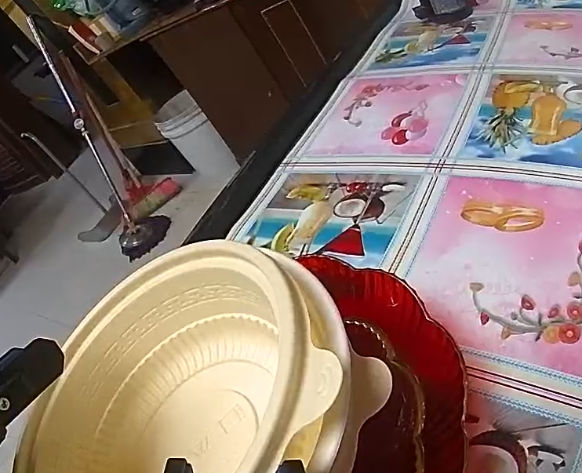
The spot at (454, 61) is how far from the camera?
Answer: 44.1cm
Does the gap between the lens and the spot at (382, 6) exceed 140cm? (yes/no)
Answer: no
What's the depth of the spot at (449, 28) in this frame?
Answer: 50.5cm
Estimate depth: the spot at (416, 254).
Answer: 29.3cm
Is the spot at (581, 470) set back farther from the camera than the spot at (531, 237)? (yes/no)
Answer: no
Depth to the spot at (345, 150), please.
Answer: 40.8cm
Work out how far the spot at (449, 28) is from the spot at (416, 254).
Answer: 35.1cm
